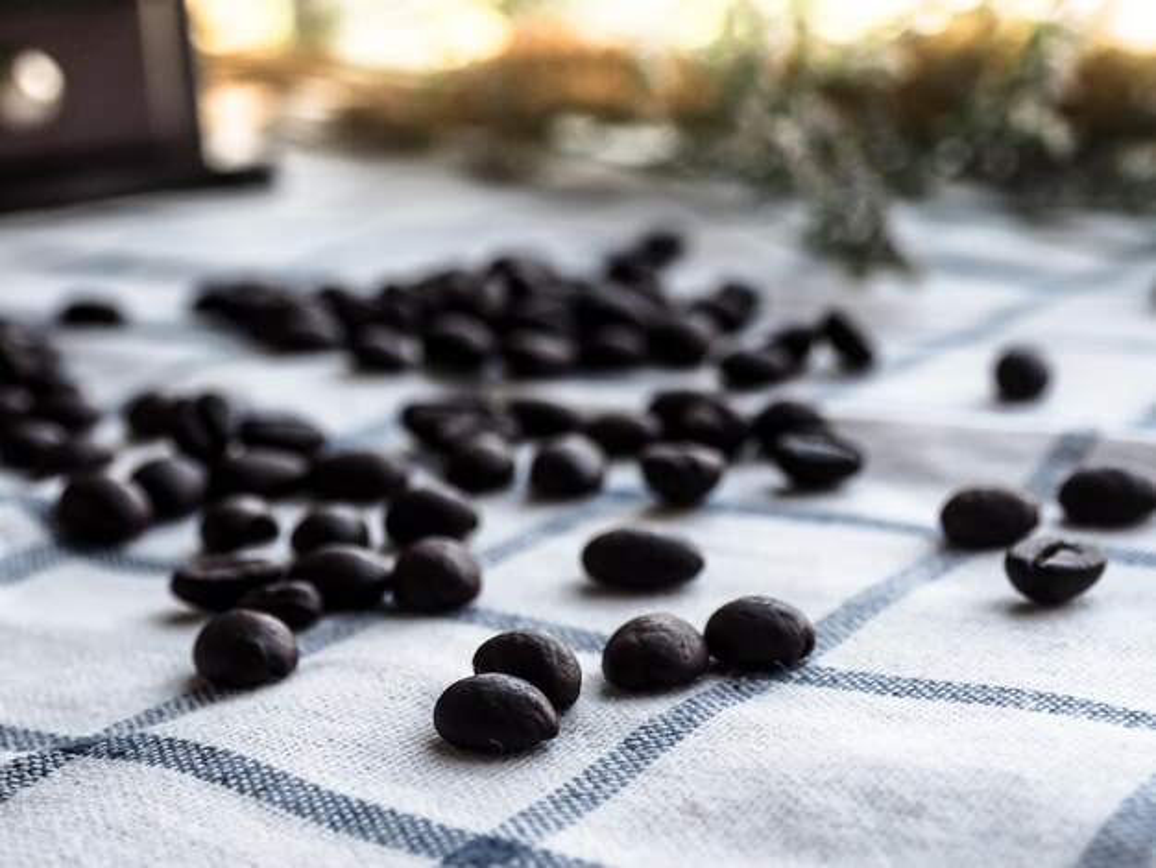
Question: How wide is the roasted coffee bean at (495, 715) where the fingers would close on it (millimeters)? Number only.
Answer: 7

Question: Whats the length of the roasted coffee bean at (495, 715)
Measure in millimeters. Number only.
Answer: 11

